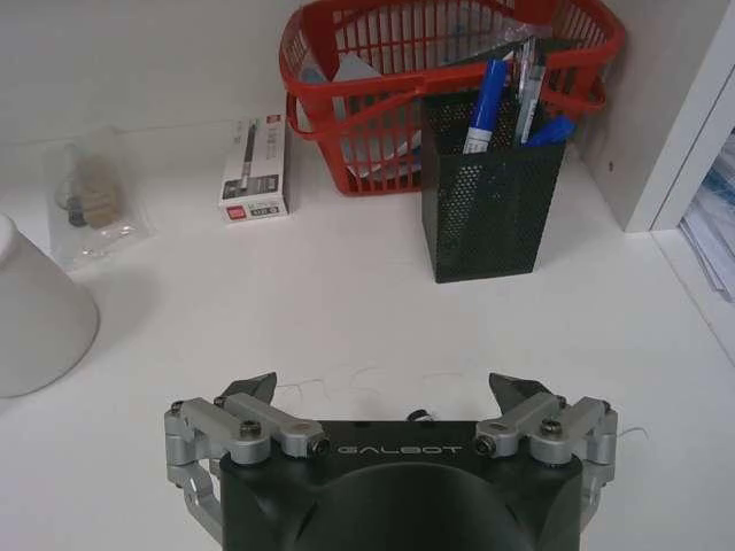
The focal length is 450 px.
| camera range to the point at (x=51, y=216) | 42.3 centimetres |
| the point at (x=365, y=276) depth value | 34.5 centimetres |
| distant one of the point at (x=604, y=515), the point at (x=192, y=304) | The point at (x=192, y=304) |
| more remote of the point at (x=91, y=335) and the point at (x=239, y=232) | The point at (x=239, y=232) |
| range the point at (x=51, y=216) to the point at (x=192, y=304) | 19.9 centimetres |
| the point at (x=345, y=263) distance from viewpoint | 35.5 centimetres |
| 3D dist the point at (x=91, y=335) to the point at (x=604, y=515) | 34.8 centimetres |
